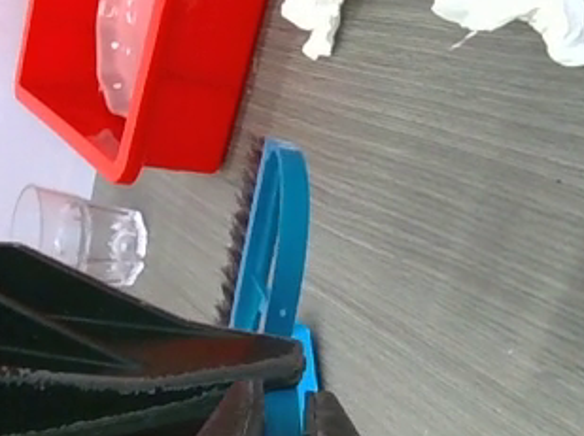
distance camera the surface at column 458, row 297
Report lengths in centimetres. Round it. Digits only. 33
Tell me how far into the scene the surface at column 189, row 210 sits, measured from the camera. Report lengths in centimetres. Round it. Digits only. 55
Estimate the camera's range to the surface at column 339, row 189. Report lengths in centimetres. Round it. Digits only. 41
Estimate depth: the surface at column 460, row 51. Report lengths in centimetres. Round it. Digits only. 35
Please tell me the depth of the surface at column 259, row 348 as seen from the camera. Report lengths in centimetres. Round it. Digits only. 17
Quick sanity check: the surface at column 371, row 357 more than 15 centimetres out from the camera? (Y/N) Y.
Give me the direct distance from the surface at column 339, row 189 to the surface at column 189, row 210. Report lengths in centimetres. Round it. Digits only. 17
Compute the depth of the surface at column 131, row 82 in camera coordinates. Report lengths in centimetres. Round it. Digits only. 63
